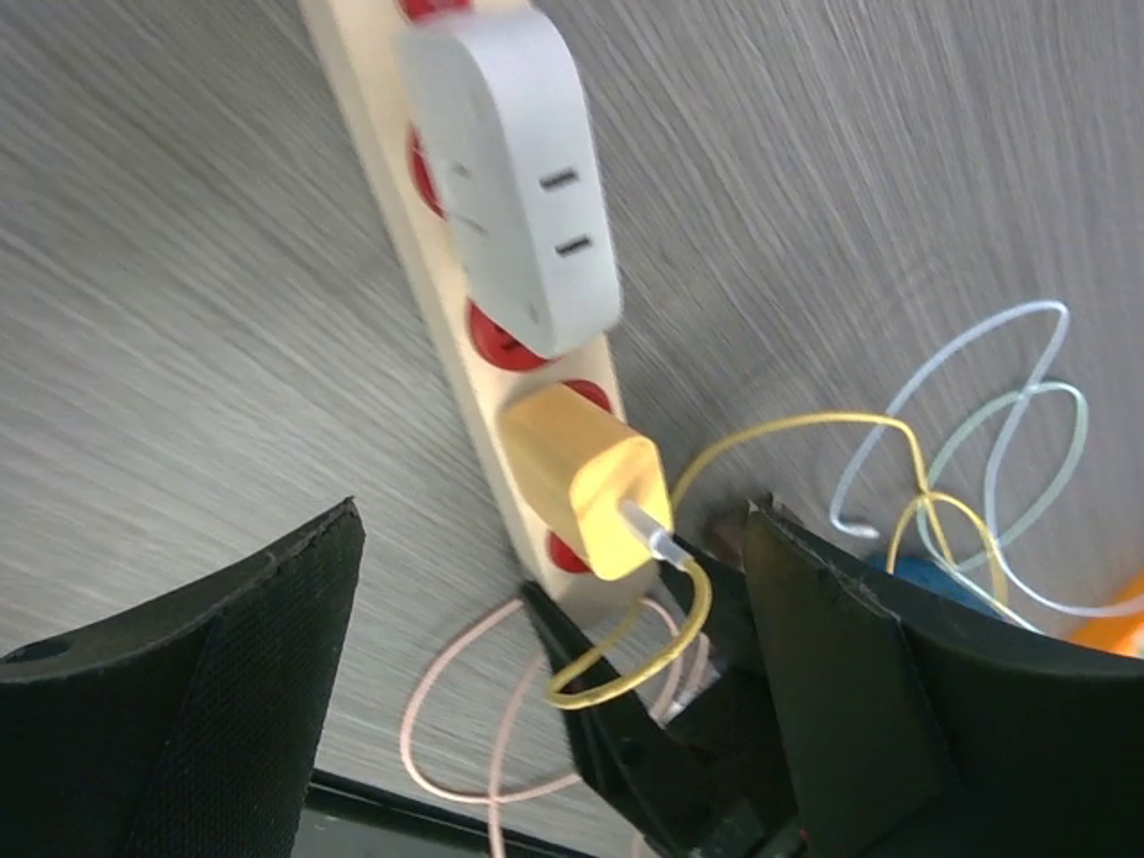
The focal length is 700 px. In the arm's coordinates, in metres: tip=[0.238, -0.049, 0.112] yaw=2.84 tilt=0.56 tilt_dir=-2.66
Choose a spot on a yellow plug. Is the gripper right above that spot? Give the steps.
Yellow plug: at (581, 485)
Where the gripper would land: (459, 386)
Offset right in the picture ≈ 0.017 m
Offset up in the picture ≈ -0.010 m
Picture right, in the arm's axes = (cos(yaw), sin(yaw)) = (cos(2.84), sin(2.84)) = (-0.955, 0.297)
Picture up, in the arm's axes = (-sin(yaw), cos(yaw)) = (-0.297, -0.955)
Move = offset right × picture right + offset up × picture up = 0.017 × (-0.955, 0.297) + (-0.010) × (-0.297, -0.955) = (-0.013, 0.015) m
Goal = tip + move = (0.238, -0.049) + (-0.013, 0.015) = (0.225, -0.034) m
Length of the move = √((-0.013)² + 0.015²) = 0.01985 m
Lined up (within 0.02 m)? 0.01985 < 0.02, so yes
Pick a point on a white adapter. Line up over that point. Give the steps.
White adapter: at (521, 179)
Where the gripper would land: (459, 386)
Offset right in the picture ≈ -0.003 m
Offset up in the picture ≈ 0.067 m
Picture right, in the arm's axes = (cos(yaw), sin(yaw)) = (cos(2.84), sin(2.84)) = (-0.955, 0.297)
Picture up, in the arm's axes = (-sin(yaw), cos(yaw)) = (-0.297, -0.955)
Move = offset right × picture right + offset up × picture up = -0.003 × (-0.955, 0.297) + 0.067 × (-0.297, -0.955) = (-0.017, -0.065) m
Goal = tip + move = (0.238, -0.049) + (-0.017, -0.065) = (0.221, -0.114) m
Length of the move = √((-0.017)² + (-0.065)²) = 0.067 m
Lined up to begin with (within 0.02 m)? 0.067 ≥ 0.02, so no
